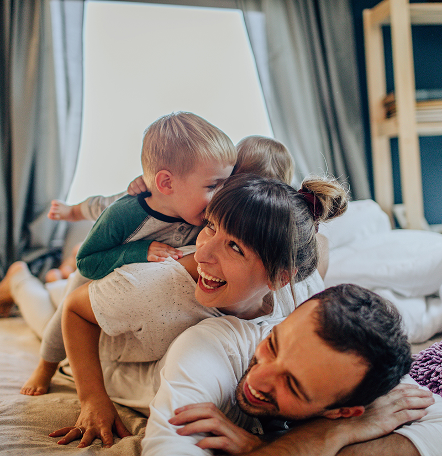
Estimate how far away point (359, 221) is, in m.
2.168
